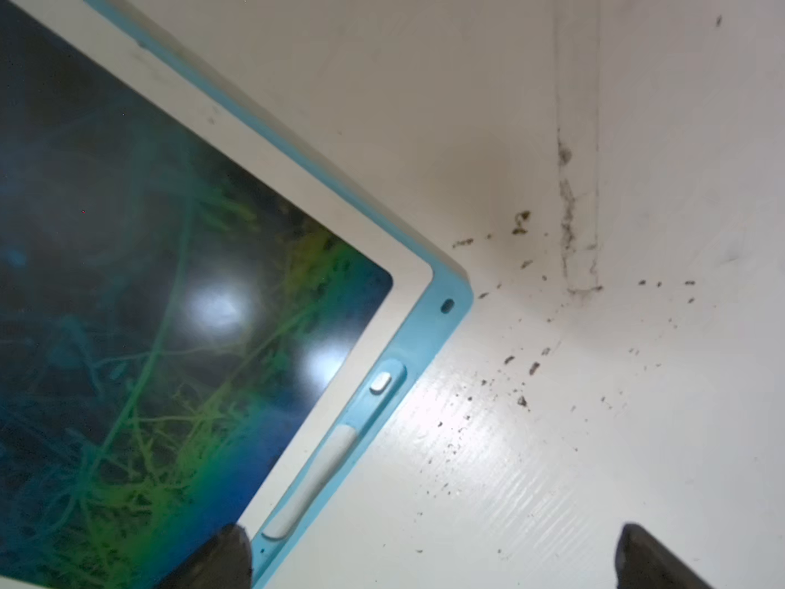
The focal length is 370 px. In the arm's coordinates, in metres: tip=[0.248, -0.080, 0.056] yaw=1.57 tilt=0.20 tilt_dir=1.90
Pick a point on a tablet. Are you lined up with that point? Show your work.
Tablet: at (176, 321)
Going straight down, the gripper lands at: (408, 424)
Offset right in the image ≈ -0.068 m
Offset up in the image ≈ 0.044 m
Image right, in the arm's axes = (cos(yaw), sin(yaw)) = (cos(1.57), sin(1.57)) = (0.001, 1.000)
Image up, in the arm's axes = (-sin(yaw), cos(yaw)) = (-1.000, 0.001)
Move = offset right * image right + offset up * image up = -0.068 * (0.001, 1.000) + 0.044 * (-1.000, 0.001) = (-0.044, -0.068) m
Target = tip + move = (0.248, -0.080) + (-0.044, -0.068) = (0.204, -0.148) m
Length of the move = sqrt((-0.044)^2 + (-0.068)^2) = 0.081 m
Lined up (within 0.02 m)? 0.081 >= 0.02, so no
